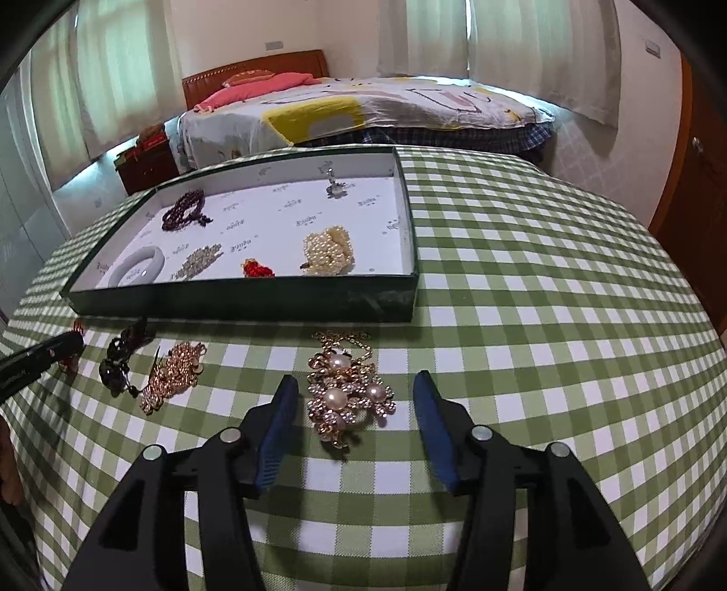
The distance between the camera and the gold pearl brooch seen at [348, 393] comes out to 5 in.
The distance of the rhinestone strip seen at [196, 262] from the spot at [313, 338] is about 5 in.
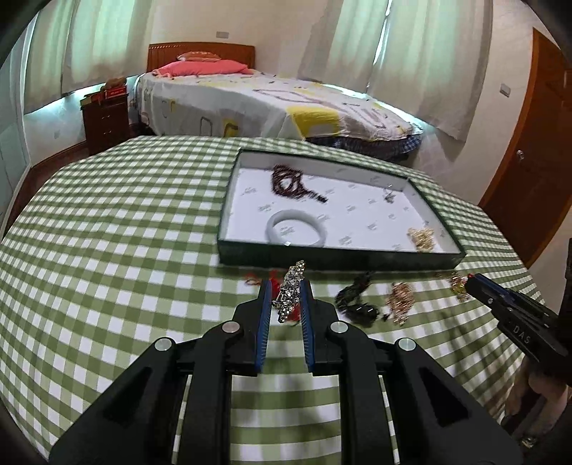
The distance between the camera and the spot at [336, 342] comes out to 3 in.
The distance of the dark green tray seen at [336, 257] from the green checked cloth seen at [107, 250] is about 10 in.
